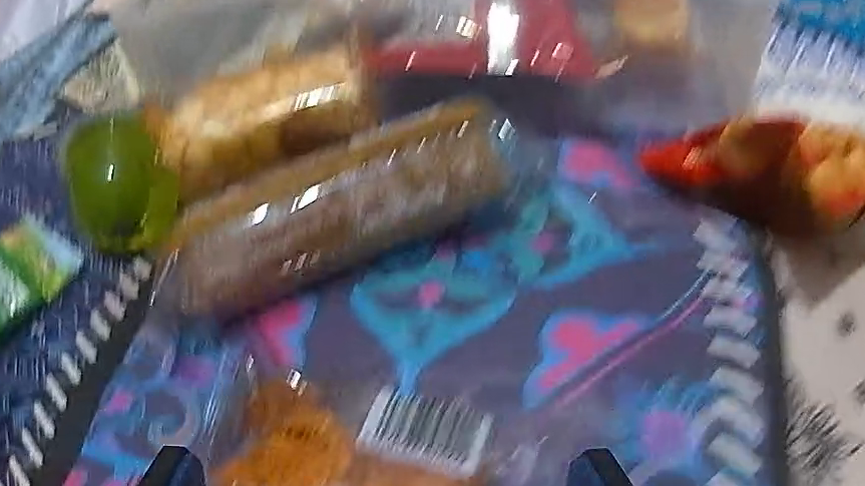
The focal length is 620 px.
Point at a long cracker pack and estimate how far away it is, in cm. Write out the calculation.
Pixel: (341, 219)
Edges: (325, 148), (366, 261)
Span in the image = √((366 − 325)² + (261 − 148)²) = 120 px
True span ≈ 3.7 cm
Depth = focal length × true span / span in the image = 620 × 3.7 / 120 = 19.1 cm
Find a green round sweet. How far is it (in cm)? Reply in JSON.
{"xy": [120, 189], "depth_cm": 20.5}
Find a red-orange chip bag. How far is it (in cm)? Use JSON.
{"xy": [812, 174], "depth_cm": 13.0}
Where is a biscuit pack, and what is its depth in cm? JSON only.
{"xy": [271, 109], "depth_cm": 19.2}
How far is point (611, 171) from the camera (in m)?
0.207
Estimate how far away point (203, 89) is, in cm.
20.5
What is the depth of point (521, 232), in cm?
19.6
